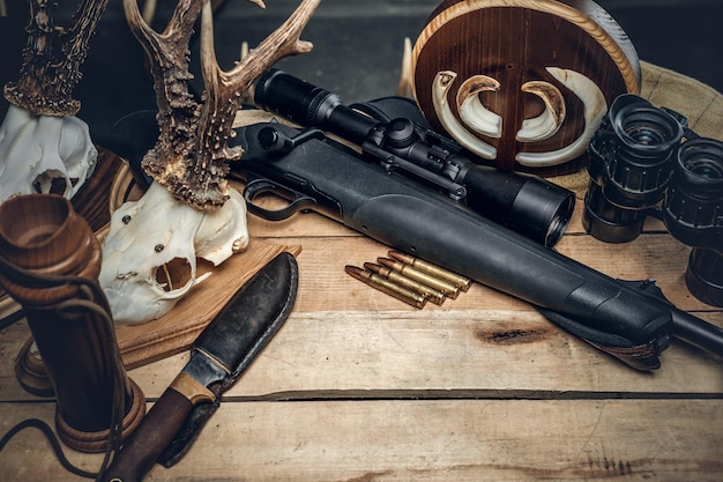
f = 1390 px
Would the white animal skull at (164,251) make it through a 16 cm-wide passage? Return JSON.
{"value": true}
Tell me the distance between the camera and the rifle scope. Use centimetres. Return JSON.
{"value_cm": 120.5}
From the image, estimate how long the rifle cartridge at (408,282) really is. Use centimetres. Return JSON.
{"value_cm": 7.4}
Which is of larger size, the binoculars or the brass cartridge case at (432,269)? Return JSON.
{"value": "binoculars"}
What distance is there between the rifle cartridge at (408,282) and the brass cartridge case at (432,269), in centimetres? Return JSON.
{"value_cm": 2.5}
